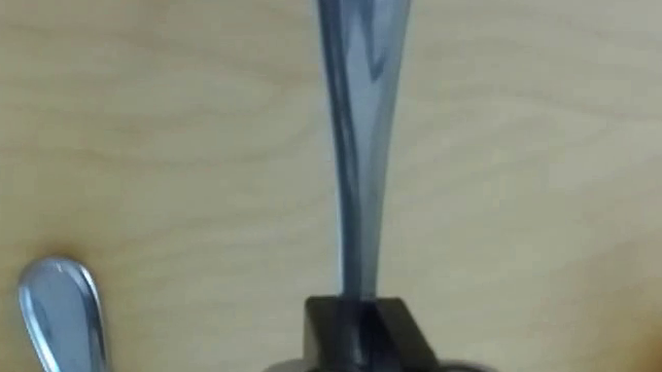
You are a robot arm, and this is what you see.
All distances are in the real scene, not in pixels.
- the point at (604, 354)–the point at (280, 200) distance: 4.9 inches
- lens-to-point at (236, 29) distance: 9.8 inches
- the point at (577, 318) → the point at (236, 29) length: 5.9 inches
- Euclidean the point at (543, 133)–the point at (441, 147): 1.4 inches
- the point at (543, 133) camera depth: 10.5 inches
